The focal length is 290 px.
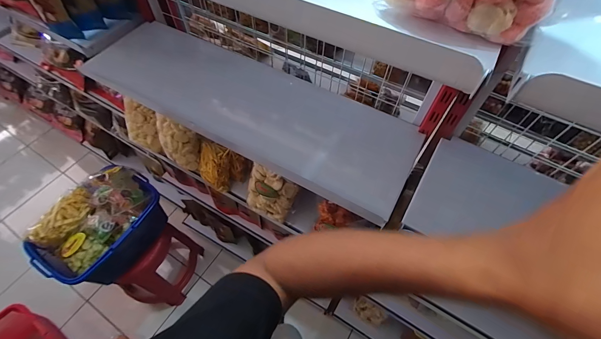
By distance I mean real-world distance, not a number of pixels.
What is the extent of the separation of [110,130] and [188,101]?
0.445 m

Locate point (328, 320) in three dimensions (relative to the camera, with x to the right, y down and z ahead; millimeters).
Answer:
(151, 803, 1575)

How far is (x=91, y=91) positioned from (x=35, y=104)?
133.5 centimetres

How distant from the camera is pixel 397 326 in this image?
1356mm

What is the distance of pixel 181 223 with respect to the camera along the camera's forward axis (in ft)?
5.701

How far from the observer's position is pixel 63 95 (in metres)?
1.592

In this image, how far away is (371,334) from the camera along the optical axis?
4.626ft

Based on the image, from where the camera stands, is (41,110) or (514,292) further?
(41,110)

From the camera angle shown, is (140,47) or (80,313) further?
(80,313)

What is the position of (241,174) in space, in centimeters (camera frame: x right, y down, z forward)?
(-19.3, 1.6, 95.7)

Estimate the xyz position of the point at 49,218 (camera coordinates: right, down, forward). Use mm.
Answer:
(-829, 162, 972)

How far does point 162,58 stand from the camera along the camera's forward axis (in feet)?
3.709

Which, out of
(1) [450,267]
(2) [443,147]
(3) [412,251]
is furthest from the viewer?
(2) [443,147]

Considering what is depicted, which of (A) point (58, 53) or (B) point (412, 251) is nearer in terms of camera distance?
(B) point (412, 251)

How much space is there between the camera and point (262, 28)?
88.9 cm

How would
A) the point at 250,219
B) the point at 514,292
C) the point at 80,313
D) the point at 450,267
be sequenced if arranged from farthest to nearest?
the point at 80,313 > the point at 250,219 > the point at 450,267 > the point at 514,292

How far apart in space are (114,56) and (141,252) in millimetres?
726

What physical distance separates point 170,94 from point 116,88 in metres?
0.240

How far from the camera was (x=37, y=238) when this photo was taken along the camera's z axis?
3.110 feet

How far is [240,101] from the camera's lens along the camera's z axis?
1517mm

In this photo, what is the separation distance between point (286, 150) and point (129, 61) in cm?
85.6

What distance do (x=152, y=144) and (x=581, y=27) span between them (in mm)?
1066

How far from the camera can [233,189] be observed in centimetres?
96.2
